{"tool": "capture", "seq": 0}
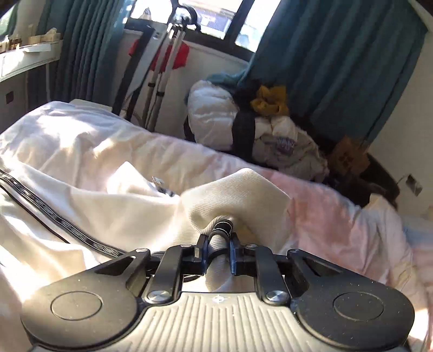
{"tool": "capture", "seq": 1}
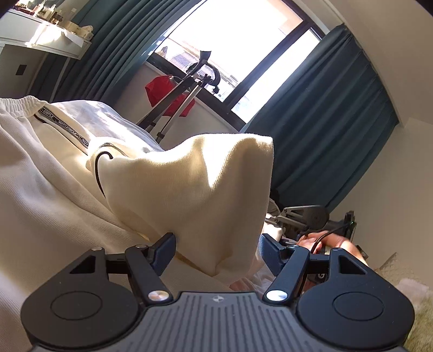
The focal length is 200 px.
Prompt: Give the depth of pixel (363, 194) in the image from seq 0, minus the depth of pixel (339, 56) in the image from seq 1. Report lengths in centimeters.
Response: -38.0 centimeters

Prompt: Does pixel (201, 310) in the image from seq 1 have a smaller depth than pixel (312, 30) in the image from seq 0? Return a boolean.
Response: true

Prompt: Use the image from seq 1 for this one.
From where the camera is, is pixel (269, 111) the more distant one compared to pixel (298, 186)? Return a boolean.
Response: false

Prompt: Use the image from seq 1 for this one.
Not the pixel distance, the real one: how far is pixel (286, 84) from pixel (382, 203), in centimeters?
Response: 143.3 centimeters

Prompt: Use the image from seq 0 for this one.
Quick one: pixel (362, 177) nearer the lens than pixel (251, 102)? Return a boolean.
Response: false

